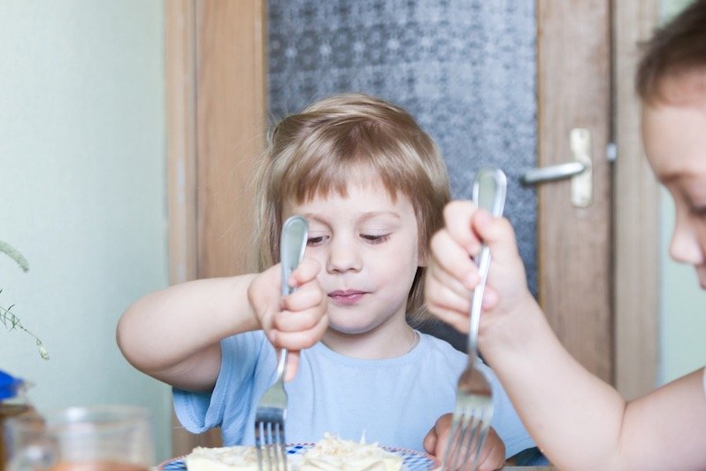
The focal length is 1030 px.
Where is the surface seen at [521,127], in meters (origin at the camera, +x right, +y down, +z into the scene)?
(0.39, -0.25, 2.34)

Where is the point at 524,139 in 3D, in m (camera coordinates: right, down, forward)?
(0.39, -0.22, 2.34)

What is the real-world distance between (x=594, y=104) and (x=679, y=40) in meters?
1.54

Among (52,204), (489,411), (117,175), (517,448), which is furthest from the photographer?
(117,175)

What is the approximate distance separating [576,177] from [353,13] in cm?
64

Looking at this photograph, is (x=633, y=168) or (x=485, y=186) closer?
(x=485, y=186)

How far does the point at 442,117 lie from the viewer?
2348 millimetres

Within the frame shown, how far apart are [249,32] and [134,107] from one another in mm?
382

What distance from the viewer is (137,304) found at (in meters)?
1.25

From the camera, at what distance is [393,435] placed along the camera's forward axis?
56.9 inches

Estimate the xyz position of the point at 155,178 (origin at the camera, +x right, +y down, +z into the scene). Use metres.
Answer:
(-0.46, -0.13, 2.38)

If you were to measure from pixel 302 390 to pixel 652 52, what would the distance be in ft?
2.69

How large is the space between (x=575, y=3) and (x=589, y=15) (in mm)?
42

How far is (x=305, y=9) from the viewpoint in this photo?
95.5 inches

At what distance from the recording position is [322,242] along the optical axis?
56.4 inches

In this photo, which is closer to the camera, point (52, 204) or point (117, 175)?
point (52, 204)

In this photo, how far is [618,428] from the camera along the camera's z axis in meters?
0.98

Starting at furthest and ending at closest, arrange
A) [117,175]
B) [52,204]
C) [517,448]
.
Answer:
[117,175]
[52,204]
[517,448]

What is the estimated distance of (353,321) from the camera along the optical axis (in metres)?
1.46

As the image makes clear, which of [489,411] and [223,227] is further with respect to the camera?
[223,227]

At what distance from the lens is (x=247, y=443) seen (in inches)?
55.6

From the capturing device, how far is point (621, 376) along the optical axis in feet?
7.45

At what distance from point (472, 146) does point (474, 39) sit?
0.25 metres
